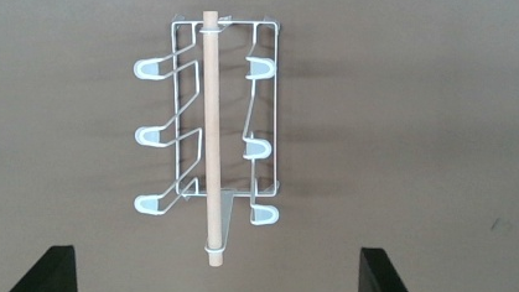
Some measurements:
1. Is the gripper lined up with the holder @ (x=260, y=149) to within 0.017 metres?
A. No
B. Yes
A.
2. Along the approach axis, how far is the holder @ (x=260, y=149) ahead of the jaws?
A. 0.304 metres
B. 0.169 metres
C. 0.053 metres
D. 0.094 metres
A.
